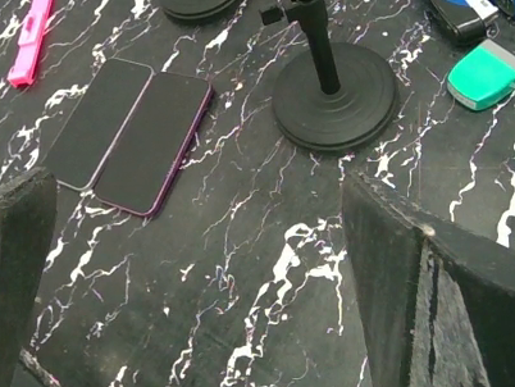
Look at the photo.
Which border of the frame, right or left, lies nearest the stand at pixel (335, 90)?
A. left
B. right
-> B. right
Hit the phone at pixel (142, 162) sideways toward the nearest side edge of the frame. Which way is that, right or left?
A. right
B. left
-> B. left
